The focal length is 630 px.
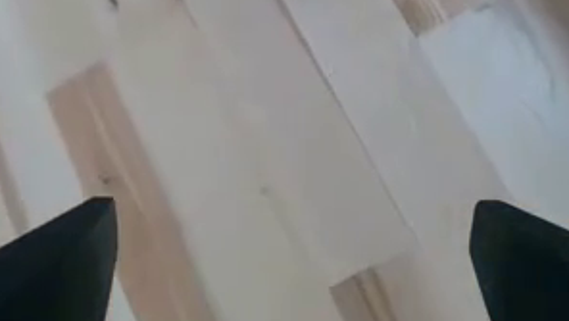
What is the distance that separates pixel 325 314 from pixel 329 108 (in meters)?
0.091

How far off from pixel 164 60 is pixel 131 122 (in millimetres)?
35

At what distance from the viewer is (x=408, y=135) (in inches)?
11.04

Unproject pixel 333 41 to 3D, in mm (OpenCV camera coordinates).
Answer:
(22, -56, 292)

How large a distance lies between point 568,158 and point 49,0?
26.4cm

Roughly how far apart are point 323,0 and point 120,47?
106 mm

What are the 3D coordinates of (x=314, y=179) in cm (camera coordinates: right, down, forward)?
(1.3, 0.8, 28.7)

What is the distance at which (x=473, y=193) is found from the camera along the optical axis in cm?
27.3

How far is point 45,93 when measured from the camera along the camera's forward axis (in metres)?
0.319

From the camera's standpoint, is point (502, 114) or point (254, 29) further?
point (254, 29)

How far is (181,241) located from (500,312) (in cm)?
21.2

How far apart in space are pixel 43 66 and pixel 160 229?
0.110 m

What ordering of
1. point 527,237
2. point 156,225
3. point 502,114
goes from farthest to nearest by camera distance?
point 156,225 > point 502,114 > point 527,237

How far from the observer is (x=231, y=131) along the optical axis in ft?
0.973

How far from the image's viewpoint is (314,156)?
288mm

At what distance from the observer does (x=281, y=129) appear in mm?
292

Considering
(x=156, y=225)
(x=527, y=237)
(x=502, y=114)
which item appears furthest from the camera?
(x=156, y=225)

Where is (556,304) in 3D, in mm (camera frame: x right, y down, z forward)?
(36, 19, 87)

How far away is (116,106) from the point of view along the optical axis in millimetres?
310

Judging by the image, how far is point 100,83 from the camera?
0.313 metres

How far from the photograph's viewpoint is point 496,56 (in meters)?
0.277

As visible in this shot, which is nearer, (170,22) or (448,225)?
(448,225)

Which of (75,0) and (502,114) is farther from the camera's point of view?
(75,0)
